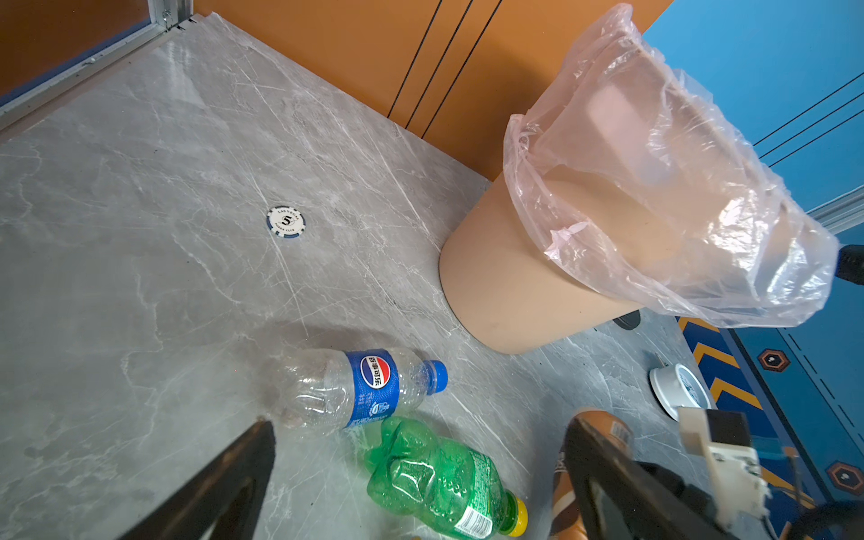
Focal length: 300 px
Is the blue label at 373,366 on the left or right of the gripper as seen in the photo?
Left.
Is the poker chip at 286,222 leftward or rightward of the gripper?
Left.
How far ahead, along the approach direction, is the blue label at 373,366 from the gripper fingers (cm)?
12.5 centimeters.
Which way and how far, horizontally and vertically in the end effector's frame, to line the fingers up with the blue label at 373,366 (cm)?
Left 3.6 centimeters, down 9.2 centimeters.
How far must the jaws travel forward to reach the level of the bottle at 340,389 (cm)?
9.9 centimeters.
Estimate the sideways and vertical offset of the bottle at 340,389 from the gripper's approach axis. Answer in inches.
Left 2.2 inches, down 3.4 inches.
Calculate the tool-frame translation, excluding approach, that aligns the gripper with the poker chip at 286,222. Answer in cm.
Left 14.5 centimeters, down 2.3 centimeters.
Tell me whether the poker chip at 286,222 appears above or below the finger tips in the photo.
Above.
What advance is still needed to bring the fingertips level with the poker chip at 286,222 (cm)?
26.0 centimeters.
